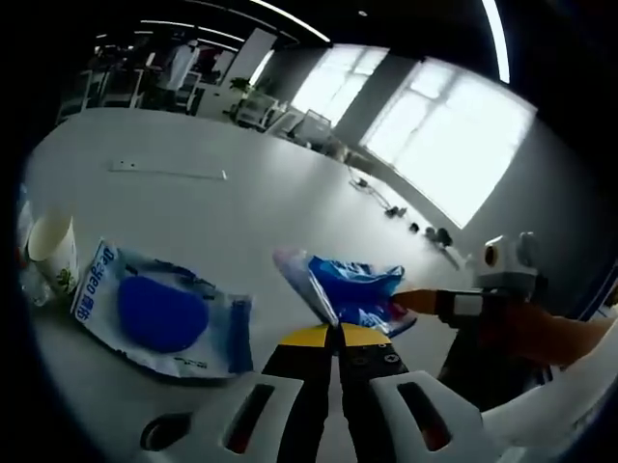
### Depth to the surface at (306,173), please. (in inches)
30.2 in

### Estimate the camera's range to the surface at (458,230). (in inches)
70.7 in

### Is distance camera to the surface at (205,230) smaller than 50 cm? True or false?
true

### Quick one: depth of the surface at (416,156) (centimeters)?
214.4 cm

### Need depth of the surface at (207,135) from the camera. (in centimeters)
56.4 cm

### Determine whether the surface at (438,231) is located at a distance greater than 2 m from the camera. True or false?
false

